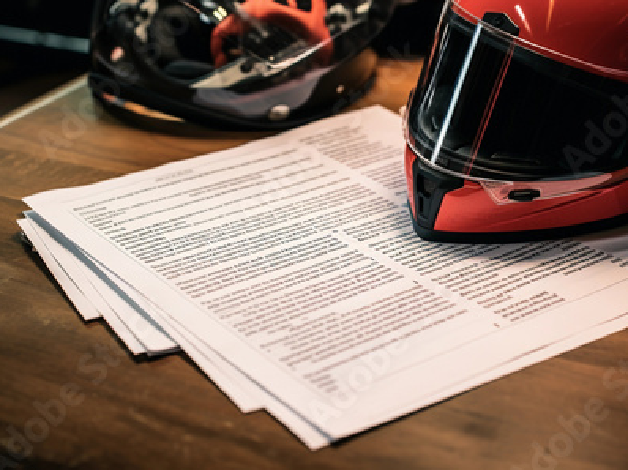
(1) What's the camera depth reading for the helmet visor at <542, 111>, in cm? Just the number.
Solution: 101
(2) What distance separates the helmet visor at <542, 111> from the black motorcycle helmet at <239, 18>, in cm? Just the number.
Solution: 34
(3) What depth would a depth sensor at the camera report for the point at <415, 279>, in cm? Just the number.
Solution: 100
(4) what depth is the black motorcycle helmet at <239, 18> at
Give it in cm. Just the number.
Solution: 121
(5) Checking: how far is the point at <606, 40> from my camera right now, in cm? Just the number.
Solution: 100
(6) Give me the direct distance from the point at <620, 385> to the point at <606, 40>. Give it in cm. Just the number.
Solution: 28
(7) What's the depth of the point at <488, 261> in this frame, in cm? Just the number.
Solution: 103
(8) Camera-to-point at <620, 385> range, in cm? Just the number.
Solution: 90
